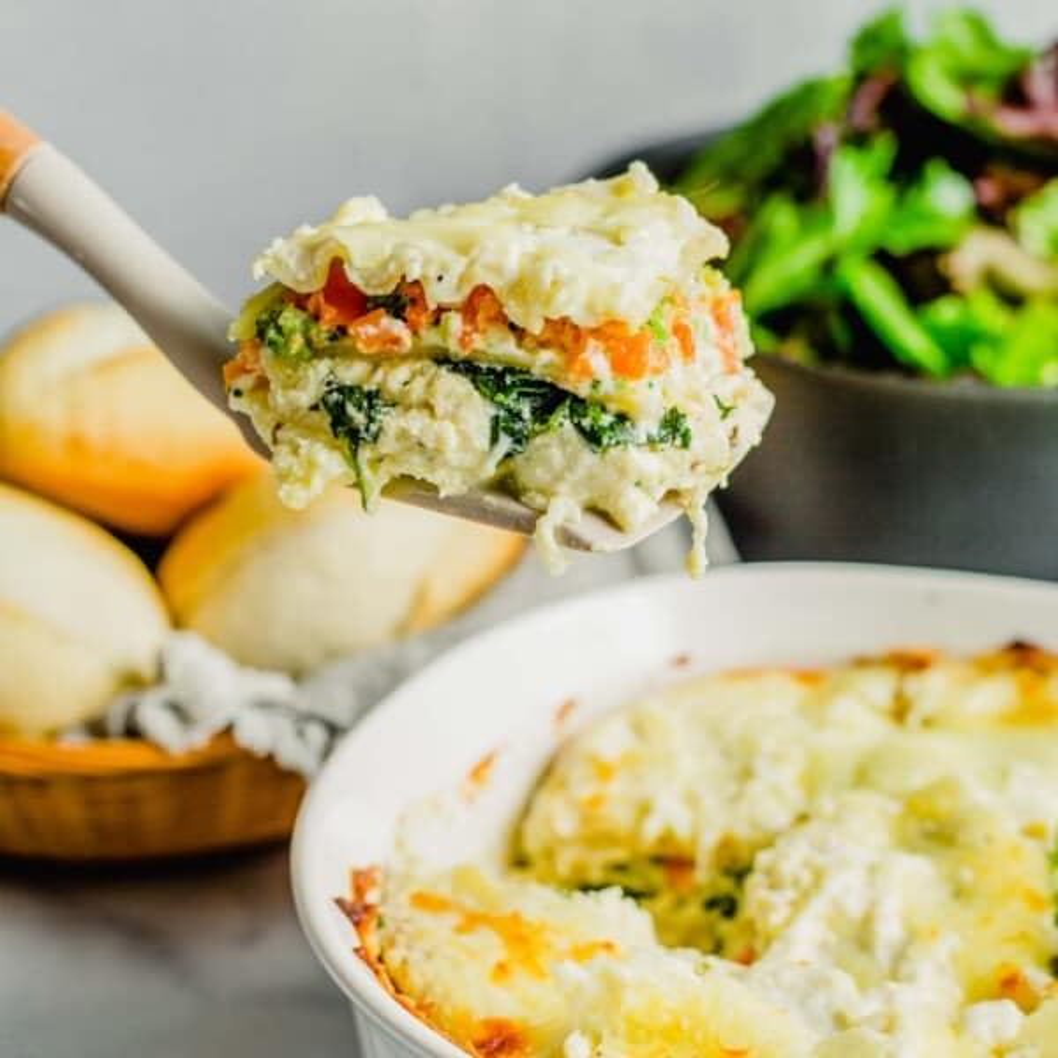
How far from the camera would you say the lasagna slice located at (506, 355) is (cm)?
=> The camera is separated from the lasagna slice located at (506, 355) by 50.8 cm.
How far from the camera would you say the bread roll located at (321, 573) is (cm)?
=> The camera is separated from the bread roll located at (321, 573) by 66.8 cm.
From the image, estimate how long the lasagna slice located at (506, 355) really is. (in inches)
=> Judging from the image, the lasagna slice located at (506, 355) is about 3.7 in long.
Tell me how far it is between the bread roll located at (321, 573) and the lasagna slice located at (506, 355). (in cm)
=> Measured point to point, the bread roll located at (321, 573) and the lasagna slice located at (506, 355) are 17.2 cm apart.
